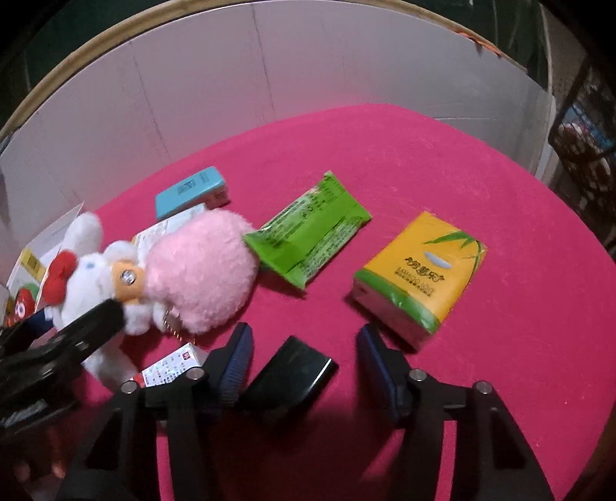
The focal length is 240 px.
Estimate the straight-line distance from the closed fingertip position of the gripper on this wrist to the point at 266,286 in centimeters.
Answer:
4.4

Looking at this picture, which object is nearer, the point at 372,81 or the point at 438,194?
the point at 438,194

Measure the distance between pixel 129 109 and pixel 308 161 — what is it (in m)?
0.303

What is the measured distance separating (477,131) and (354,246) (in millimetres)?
873

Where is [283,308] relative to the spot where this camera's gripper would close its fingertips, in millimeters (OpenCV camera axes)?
(-14, -10, 15)

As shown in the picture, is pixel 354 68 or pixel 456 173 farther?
pixel 354 68

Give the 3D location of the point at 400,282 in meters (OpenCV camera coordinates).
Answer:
(0.049, 0.009, 0.112)

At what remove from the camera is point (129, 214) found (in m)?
0.255

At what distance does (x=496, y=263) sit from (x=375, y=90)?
44.1 cm

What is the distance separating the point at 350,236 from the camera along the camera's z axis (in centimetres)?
16.7

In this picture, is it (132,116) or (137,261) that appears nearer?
(137,261)

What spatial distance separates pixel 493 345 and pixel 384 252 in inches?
3.73

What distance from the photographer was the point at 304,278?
14.5 centimetres

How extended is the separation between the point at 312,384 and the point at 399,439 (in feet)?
0.183

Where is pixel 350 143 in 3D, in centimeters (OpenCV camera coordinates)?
(6.1, -15.7, 27.6)

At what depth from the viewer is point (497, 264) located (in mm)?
139

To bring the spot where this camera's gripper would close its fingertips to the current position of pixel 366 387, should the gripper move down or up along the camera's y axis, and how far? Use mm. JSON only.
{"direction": "down", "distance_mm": 27}

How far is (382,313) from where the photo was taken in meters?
0.123

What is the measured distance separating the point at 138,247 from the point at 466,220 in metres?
0.256

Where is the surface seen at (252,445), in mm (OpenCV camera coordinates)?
(-27, 93, 94)

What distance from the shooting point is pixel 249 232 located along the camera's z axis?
14.1 centimetres

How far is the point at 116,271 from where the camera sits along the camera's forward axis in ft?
0.348

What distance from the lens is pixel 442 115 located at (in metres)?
0.491

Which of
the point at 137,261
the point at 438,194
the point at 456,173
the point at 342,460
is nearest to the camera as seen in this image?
the point at 342,460

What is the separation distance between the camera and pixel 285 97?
0.338 meters

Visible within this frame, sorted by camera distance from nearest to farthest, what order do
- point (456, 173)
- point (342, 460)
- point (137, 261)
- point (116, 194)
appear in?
point (342, 460) → point (137, 261) → point (456, 173) → point (116, 194)

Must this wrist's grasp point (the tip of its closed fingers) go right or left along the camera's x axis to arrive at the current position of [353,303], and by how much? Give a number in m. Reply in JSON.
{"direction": "right", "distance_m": 0.029}
